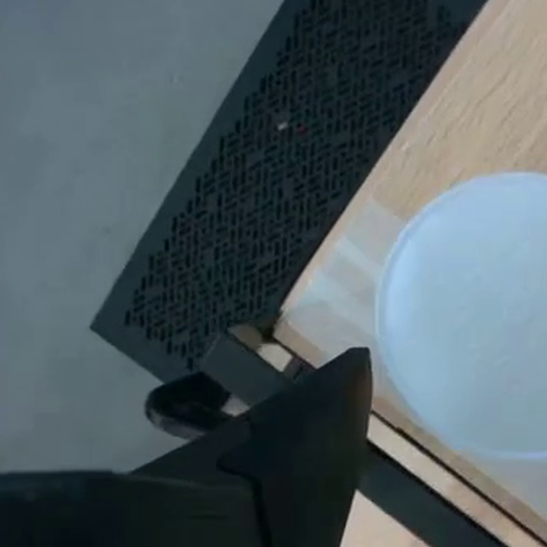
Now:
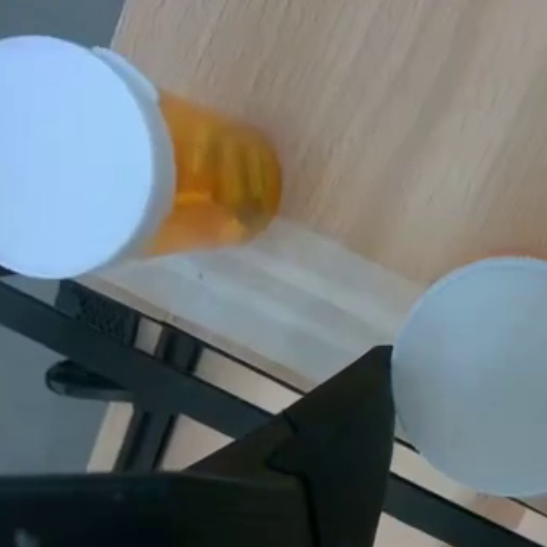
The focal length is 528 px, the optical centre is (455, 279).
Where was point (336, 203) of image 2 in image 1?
out of view
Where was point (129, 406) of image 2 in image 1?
hidden
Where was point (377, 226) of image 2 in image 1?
out of view
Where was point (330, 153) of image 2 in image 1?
out of view
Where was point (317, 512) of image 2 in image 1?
on the gripper
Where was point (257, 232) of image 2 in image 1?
hidden
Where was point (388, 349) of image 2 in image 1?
on the gripper
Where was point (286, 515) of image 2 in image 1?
on the gripper
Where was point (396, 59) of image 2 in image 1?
out of view
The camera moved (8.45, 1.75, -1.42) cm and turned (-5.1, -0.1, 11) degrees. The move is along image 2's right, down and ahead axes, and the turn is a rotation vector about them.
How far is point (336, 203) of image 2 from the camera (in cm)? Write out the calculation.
In image 1: out of view, so can't triangulate
Depth ≈ 15.7 cm
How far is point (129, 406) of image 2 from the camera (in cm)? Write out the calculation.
In image 1: hidden, so can't triangulate
Depth ≈ 32.5 cm
